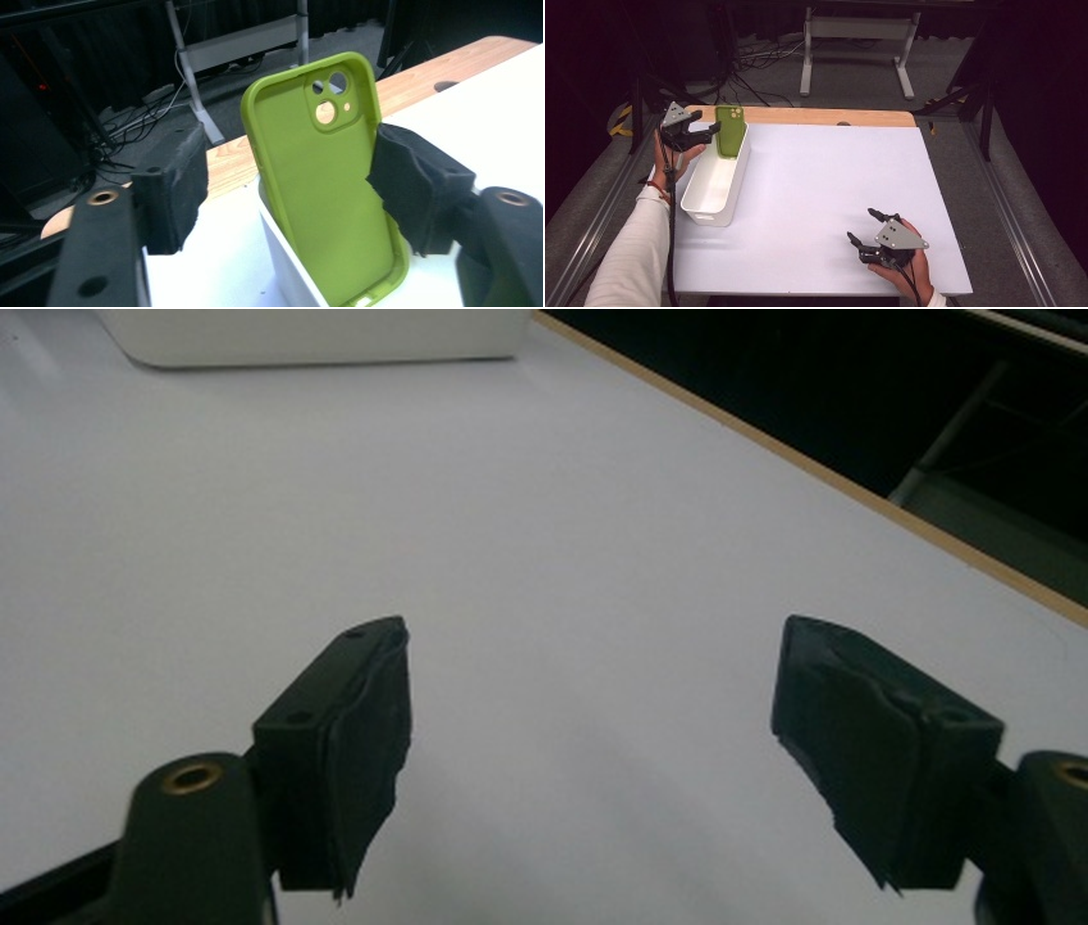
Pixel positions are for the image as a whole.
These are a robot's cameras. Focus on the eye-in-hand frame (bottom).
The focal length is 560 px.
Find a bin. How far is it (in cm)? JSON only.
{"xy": [322, 336], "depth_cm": 32.9}
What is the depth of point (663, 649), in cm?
22.6
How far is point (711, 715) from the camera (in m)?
0.20
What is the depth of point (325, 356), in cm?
33.8
